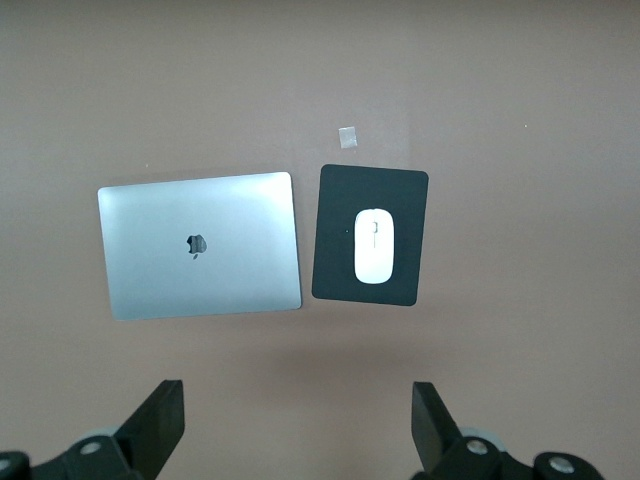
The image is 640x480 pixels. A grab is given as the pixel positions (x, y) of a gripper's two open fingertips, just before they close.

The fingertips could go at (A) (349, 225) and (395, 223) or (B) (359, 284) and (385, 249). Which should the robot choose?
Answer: A

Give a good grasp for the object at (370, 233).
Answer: [[348, 245], [397, 245]]

